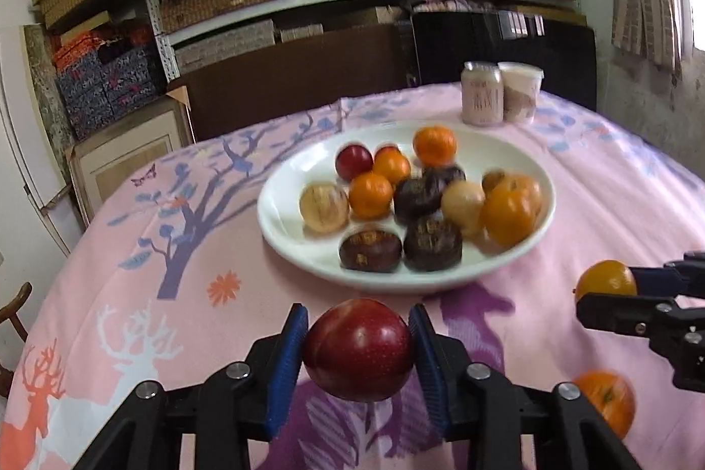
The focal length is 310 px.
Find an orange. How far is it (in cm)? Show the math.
Location: (371, 191)
Edges: (348, 195), (393, 195)
Size in the image = 393 - 348 = 45 px
Actual size ~ 3.5 cm
Depth = focal length * actual size / size in the image = 310 * 3.5 / 45 = 24.1 cm
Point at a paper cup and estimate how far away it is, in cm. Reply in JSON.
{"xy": [522, 79], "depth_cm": 36.1}
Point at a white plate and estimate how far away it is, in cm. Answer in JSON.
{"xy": [481, 152], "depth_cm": 31.1}
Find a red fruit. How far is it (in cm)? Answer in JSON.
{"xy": [357, 348], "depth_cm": 9.4}
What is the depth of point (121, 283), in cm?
24.5
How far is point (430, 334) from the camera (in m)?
0.096
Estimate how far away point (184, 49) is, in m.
0.894
